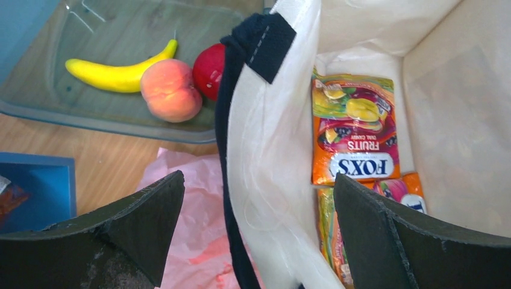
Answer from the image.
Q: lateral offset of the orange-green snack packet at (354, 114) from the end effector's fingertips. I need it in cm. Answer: right 12.1 cm
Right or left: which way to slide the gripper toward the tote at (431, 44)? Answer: right
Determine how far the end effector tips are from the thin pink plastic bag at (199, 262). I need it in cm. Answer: 19.2 cm
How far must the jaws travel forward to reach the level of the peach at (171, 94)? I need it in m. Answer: 0.167 m
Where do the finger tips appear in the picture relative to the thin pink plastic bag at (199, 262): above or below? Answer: above
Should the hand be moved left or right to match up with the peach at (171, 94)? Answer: left
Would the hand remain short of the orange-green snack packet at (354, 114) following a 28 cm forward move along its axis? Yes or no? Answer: no
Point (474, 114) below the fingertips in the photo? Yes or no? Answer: no
